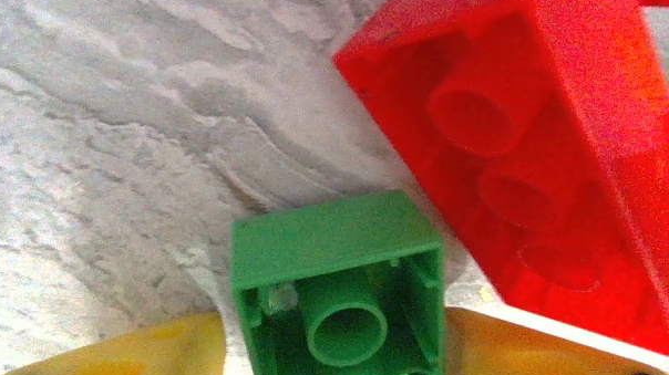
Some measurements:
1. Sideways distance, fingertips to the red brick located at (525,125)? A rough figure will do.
1in right
